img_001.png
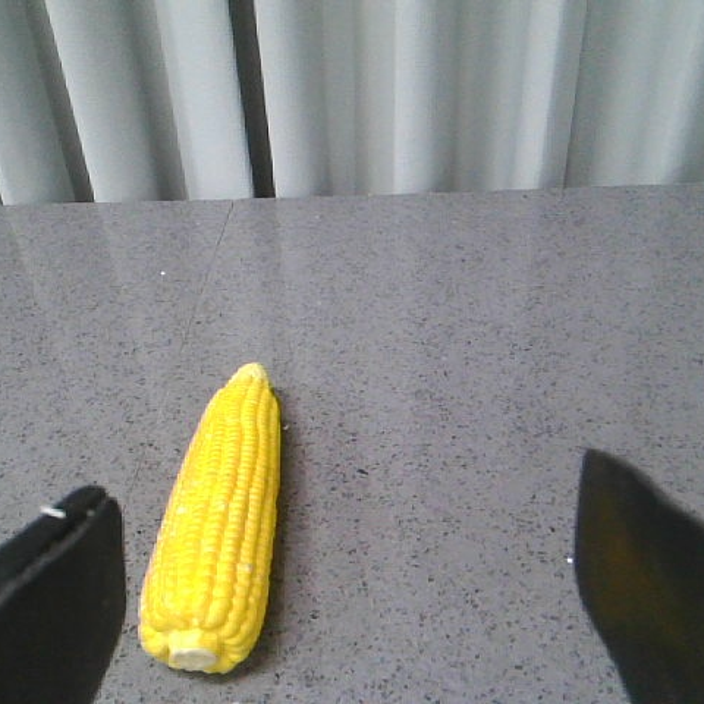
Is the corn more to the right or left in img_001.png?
Left.
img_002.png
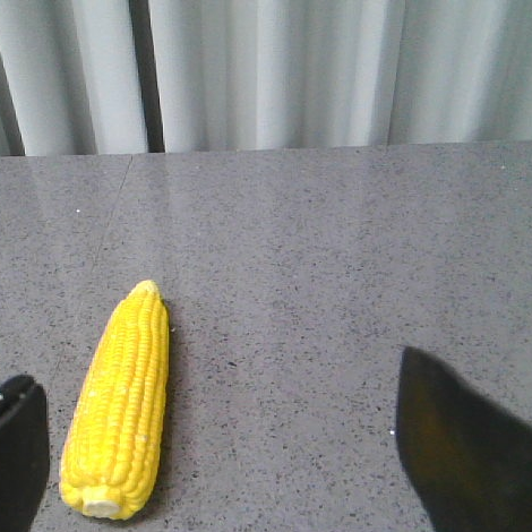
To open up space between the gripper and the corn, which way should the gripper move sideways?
Right.
